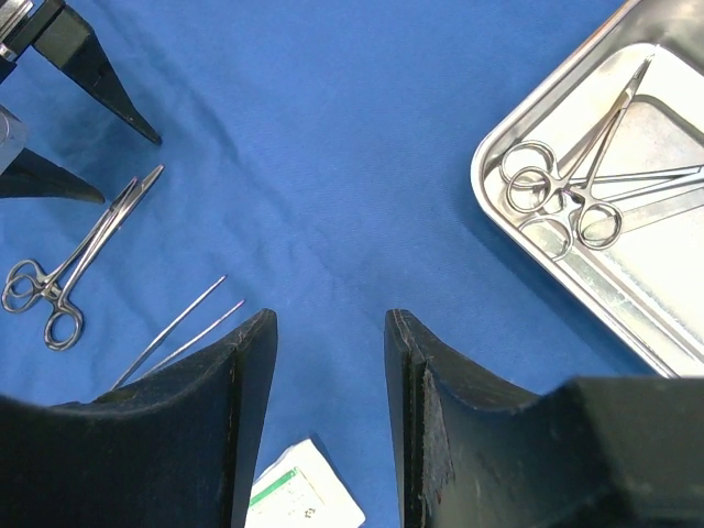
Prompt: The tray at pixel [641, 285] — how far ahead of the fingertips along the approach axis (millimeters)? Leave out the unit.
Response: 57

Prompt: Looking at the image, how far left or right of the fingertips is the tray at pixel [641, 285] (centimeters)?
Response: right 16.8

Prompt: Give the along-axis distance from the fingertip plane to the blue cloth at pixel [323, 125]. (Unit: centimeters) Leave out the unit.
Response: 16.3

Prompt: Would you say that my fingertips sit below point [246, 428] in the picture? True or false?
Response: False.

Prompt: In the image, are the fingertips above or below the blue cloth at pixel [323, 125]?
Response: Below.

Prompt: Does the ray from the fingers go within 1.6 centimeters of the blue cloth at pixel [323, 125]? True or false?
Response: False.

